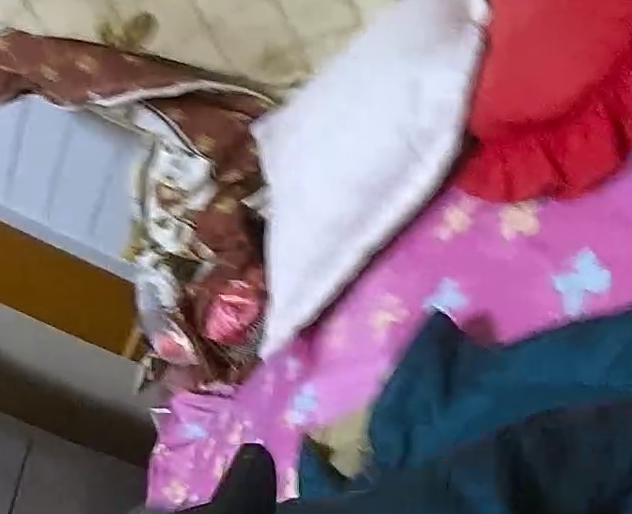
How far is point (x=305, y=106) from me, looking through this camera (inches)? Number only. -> 26.5
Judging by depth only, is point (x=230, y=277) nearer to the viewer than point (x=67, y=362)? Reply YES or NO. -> YES
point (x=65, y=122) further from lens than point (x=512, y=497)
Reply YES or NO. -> YES
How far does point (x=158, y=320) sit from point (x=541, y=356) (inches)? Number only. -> 35.8
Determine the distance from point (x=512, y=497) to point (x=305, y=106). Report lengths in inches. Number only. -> 24.8
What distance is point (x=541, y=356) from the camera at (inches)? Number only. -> 9.9
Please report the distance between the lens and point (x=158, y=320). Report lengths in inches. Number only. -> 41.6
